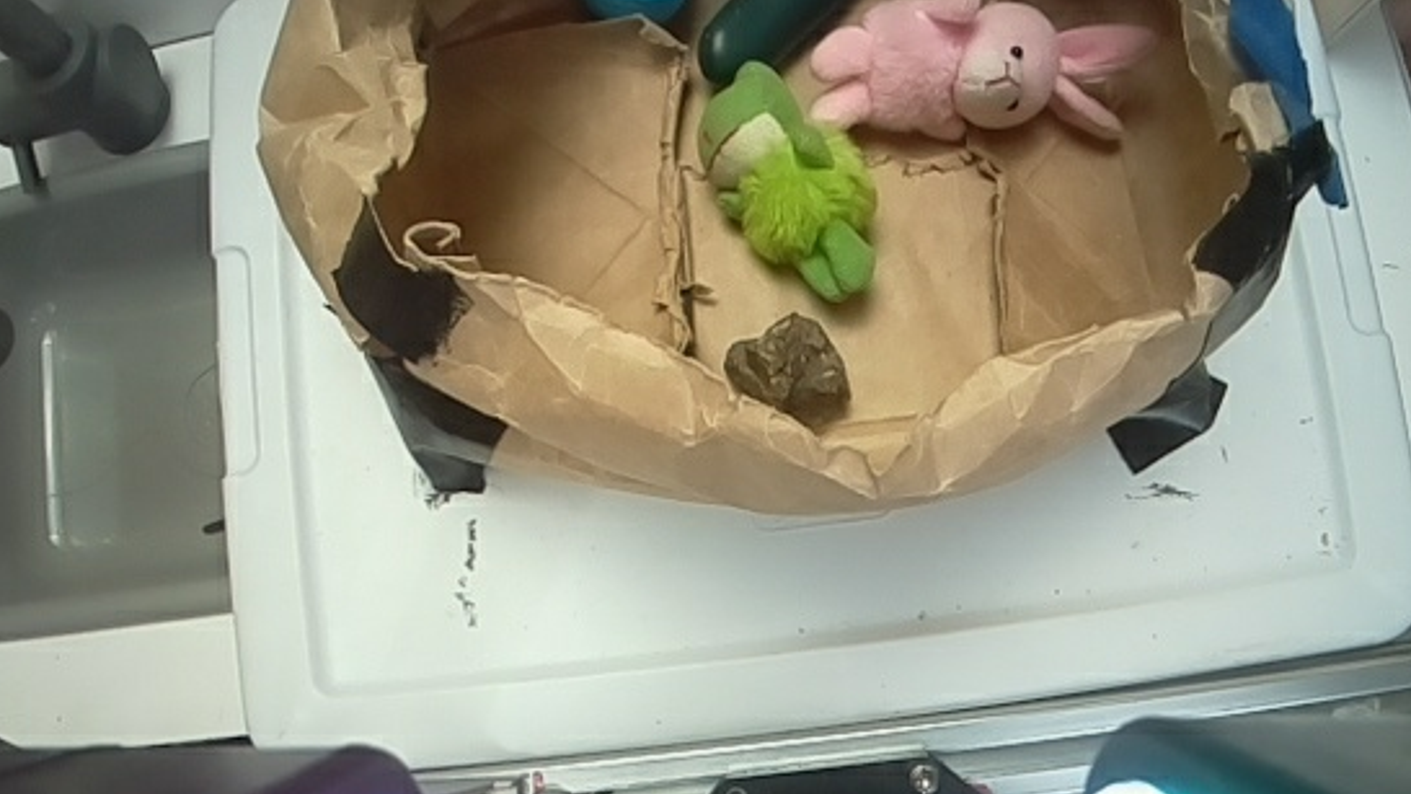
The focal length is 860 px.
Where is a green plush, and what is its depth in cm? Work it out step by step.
Position in the image: (789, 177)
Edge pixels: (706, 109), (875, 261)
Size in pixels = √((875 − 706)² + (261 − 109)²) = 227 px
Real size ≈ 7.1 cm
Depth = focal length × real size ÷ size in pixels = 860 × 7.1 ÷ 227 = 26.9 cm
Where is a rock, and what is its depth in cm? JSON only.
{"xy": [789, 368], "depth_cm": 26.4}
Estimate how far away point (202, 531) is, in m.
0.317
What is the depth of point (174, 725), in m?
0.294
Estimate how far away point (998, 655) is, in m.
0.280
